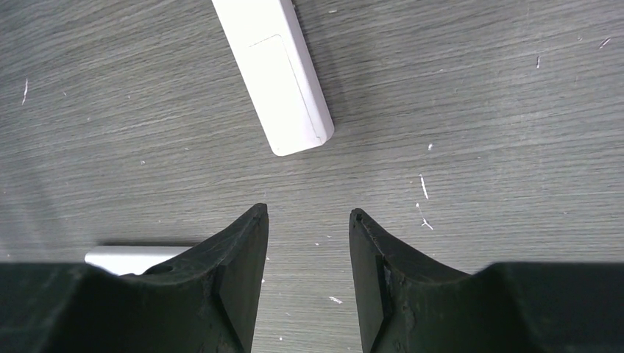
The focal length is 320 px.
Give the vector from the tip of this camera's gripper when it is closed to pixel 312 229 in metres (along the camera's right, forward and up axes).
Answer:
(0.002, 0.078, -0.020)

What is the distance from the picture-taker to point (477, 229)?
0.633ft

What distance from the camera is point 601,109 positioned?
6.01 inches

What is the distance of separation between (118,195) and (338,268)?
0.645 feet

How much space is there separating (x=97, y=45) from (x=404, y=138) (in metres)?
0.218

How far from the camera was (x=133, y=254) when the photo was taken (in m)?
0.276

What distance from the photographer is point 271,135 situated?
184mm

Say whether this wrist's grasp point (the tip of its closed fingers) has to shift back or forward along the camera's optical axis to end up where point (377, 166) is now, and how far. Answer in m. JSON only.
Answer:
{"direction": "forward", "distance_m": 0.047}

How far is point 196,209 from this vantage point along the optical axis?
0.826 feet

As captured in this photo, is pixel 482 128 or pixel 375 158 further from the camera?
pixel 375 158

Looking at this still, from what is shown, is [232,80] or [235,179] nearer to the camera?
[232,80]

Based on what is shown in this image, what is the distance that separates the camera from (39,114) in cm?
26.1

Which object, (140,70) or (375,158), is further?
(140,70)

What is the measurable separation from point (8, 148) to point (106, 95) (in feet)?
0.463

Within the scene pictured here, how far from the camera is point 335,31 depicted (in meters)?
0.173

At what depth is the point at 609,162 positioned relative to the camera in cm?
16.0

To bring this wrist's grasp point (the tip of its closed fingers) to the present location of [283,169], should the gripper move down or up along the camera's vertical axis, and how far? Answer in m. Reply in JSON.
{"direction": "up", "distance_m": 0.022}

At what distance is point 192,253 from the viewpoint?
0.089 m

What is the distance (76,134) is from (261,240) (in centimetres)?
22.6

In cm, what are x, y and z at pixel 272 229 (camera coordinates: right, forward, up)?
(-3.1, 23.8, -3.8)

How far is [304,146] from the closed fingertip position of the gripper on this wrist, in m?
0.046

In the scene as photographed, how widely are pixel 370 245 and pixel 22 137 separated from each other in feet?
1.092

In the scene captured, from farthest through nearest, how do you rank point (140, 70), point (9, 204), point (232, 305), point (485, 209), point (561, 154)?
point (9, 204)
point (140, 70)
point (485, 209)
point (561, 154)
point (232, 305)

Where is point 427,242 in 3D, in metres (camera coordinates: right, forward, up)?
(0.074, 0.206, -0.042)

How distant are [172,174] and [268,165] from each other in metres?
0.084

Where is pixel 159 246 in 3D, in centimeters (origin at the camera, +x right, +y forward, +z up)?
(-13.6, 27.9, -6.1)

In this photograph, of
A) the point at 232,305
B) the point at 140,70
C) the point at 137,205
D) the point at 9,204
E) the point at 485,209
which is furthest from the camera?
the point at 9,204
